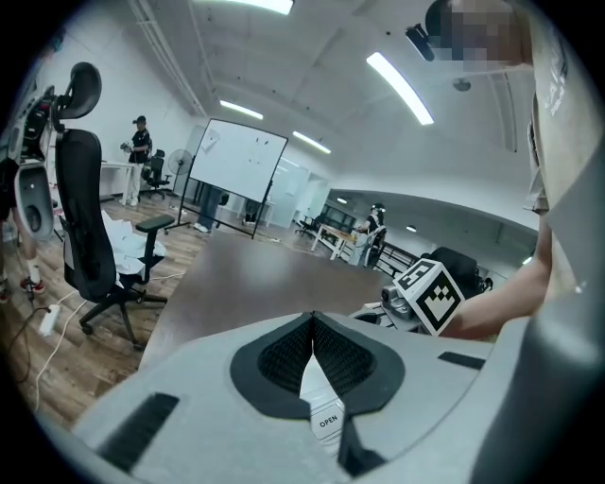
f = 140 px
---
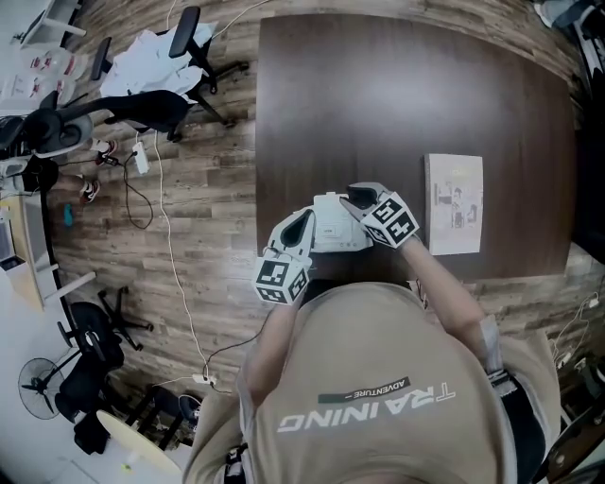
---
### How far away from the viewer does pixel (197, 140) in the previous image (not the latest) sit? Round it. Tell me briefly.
It's 3.3 m away.

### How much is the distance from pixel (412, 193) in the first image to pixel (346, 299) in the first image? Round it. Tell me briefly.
Somewhere around 3.2 m.

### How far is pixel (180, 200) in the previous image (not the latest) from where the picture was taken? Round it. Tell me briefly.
The depth is 3.3 m.

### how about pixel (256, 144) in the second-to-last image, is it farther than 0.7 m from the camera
Yes

